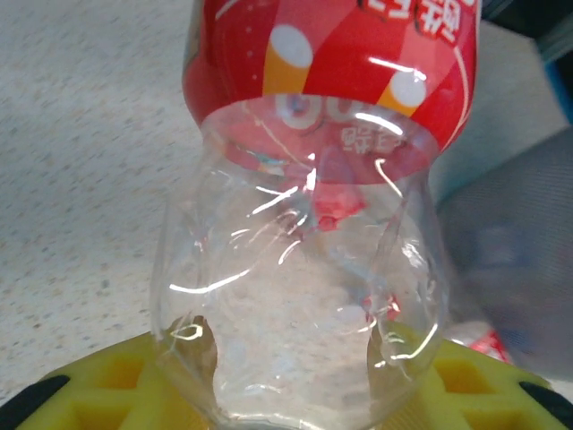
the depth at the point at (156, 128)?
Roughly 0.274m.

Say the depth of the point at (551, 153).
Roughly 0.285m.

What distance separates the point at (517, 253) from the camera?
Roughly 0.283m.

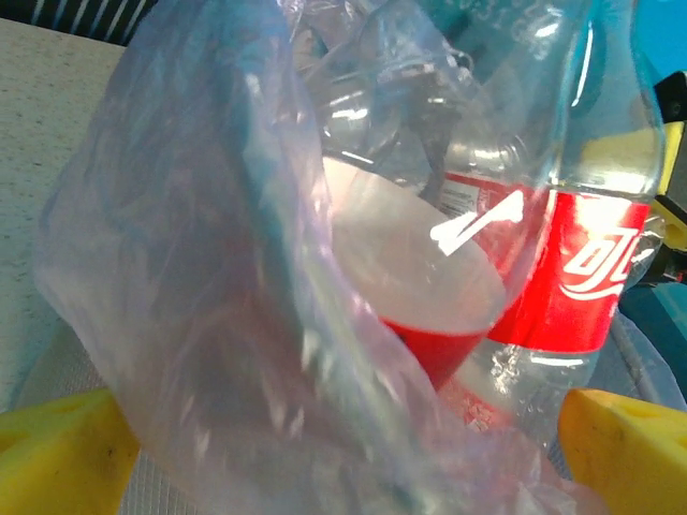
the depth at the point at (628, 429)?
Roughly 0.071m.

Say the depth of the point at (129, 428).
Roughly 0.089m.

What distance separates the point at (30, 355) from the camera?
Roughly 0.268m.

